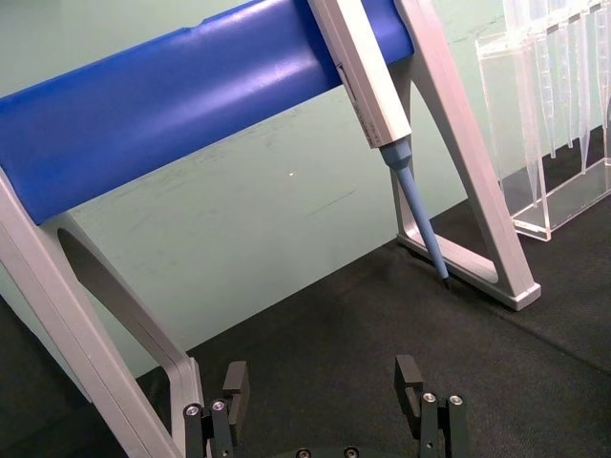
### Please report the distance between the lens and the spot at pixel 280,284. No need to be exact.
about 78 cm

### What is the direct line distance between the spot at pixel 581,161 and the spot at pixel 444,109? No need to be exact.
about 27 cm

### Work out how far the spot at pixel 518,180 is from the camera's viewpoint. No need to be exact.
about 35 cm

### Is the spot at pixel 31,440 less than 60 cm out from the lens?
yes

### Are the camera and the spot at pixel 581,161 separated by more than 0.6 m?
no

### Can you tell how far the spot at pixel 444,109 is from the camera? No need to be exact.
about 26 cm

